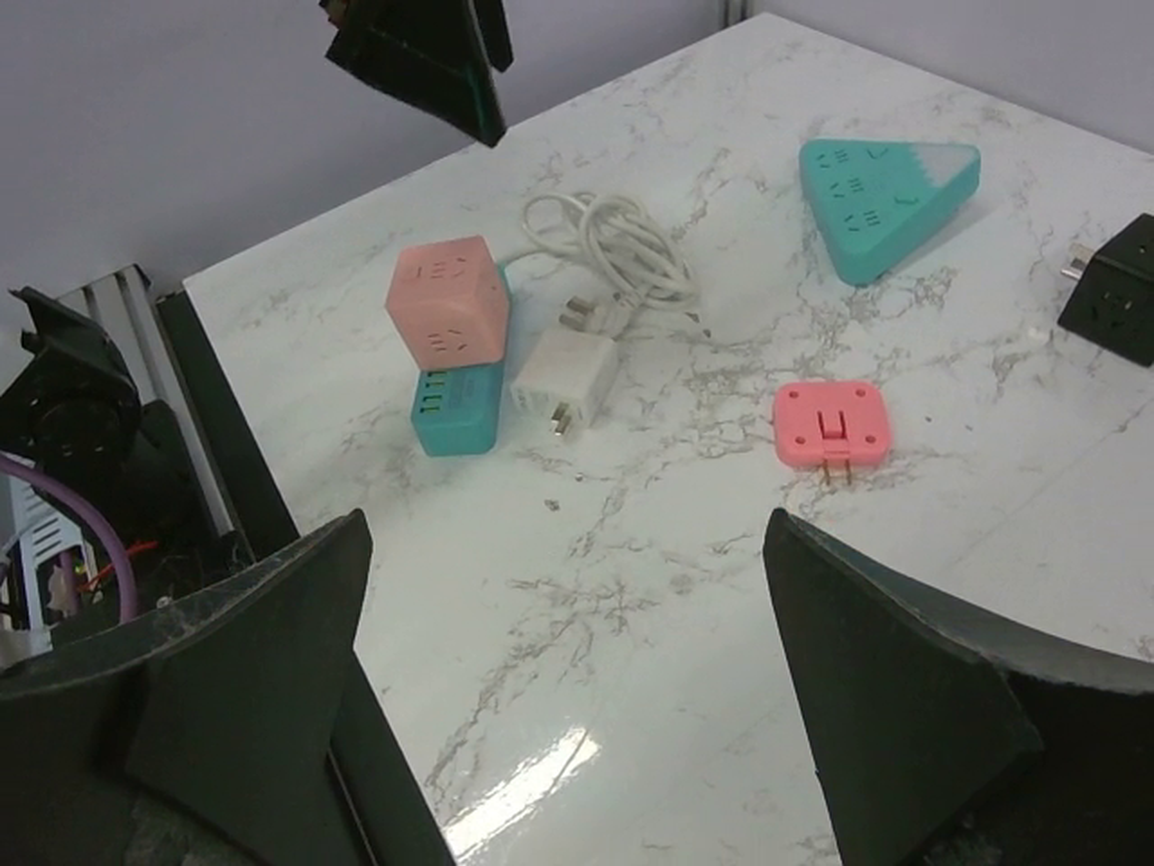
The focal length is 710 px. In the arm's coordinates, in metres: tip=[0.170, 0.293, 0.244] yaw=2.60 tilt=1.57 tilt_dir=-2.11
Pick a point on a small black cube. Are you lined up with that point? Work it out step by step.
Small black cube: at (1108, 311)
Where the gripper would land if lowered straight down: (635, 802)
Error right in the image ≈ 0.310 m
Error up in the image ≈ 0.255 m
Image right, in the arm's axes = (cos(yaw), sin(yaw)) = (cos(2.60), sin(2.60)) = (-0.857, 0.516)
Image up, in the arm's axes = (-sin(yaw), cos(yaw)) = (-0.516, -0.857)
Move = error right × image right + error up × image up = 0.310 × (-0.857, 0.516) + 0.255 × (-0.516, -0.857) = (-0.397, -0.059) m
New position = tip + move = (0.170, 0.293) + (-0.397, -0.059) = (-0.227, 0.234) m
Length of the move = √((-0.397)² + (-0.059)²) = 0.401 m
Lined up (within 0.02 m)? 0.401 ≥ 0.02, so no
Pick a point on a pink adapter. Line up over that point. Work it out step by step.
Pink adapter: at (446, 302)
Where the gripper would land if lowered straight down: (635, 802)
Error right in the image ≈ -0.092 m
Error up in the image ≈ 0.256 m
Image right, in the arm's axes = (cos(yaw), sin(yaw)) = (cos(2.60), sin(2.60)) = (-0.857, 0.516)
Image up, in the arm's axes = (-sin(yaw), cos(yaw)) = (-0.516, -0.857)
Move = error right × image right + error up × image up = -0.092 × (-0.857, 0.516) + 0.256 × (-0.516, -0.857) = (-0.053, -0.267) m
New position = tip + move = (0.170, 0.293) + (-0.053, -0.267) = (0.117, 0.026) m
Length of the move = √((-0.053)² + (-0.267)²) = 0.272 m
Lined up already (within 0.02 m)? 0.272 ≥ 0.02, so no
